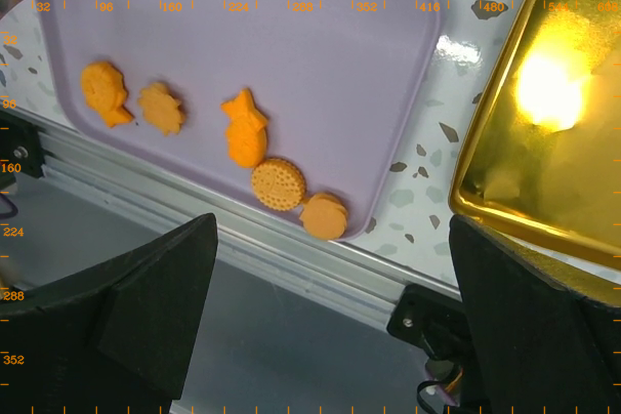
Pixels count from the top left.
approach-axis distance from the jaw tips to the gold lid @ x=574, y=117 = 3.9 inches
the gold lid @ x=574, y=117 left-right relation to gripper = Right
